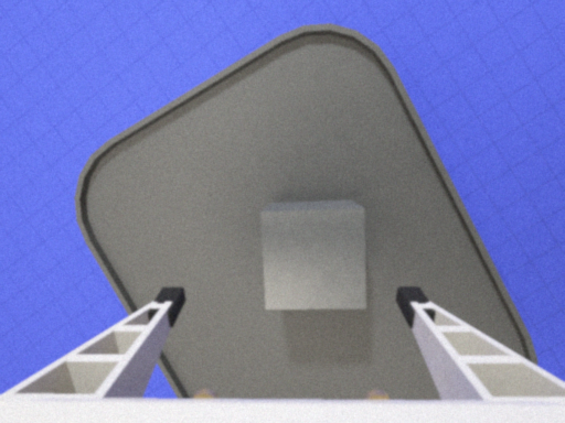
- Can you tell how far the tray at x=289, y=149 is from the camera?
A: 23 cm
B: 35 cm
- A
- Identify the one closer to the camera: the cube at x=313, y=255 or point x=489, y=7.
A: point x=489, y=7
B: the cube at x=313, y=255
- B
- From this vantage point, how far off is point x=273, y=260?
A: 9 cm
B: 18 cm
- B
- Could you estimate how far point x=129, y=158 is from the camera?
A: 15 cm
B: 24 cm
- B
